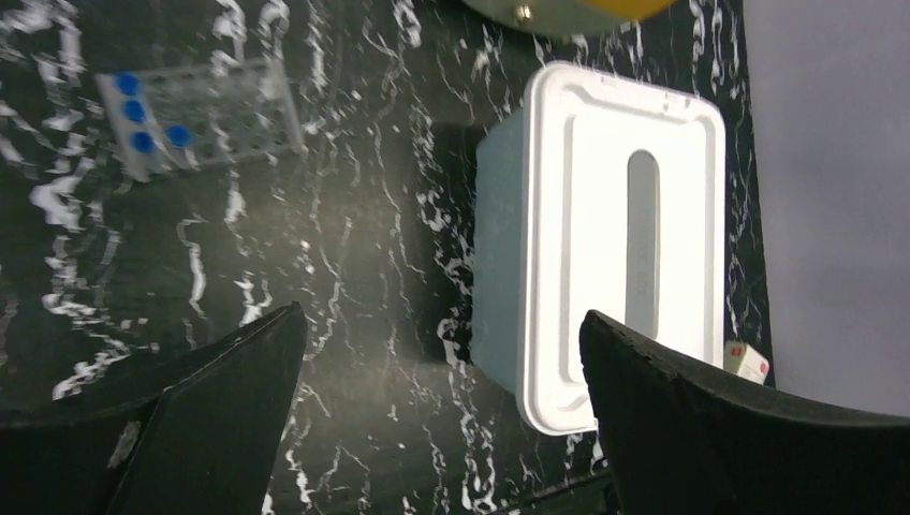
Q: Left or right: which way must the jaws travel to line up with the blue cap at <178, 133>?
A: Left, as far as I can tell.
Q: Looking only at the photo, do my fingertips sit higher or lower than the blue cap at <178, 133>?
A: In the photo, the fingertips appear lower than the blue cap at <178, 133>.
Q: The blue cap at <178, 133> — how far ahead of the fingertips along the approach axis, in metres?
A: The blue cap at <178, 133>: 0.184 meters.
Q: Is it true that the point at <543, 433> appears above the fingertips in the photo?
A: No.
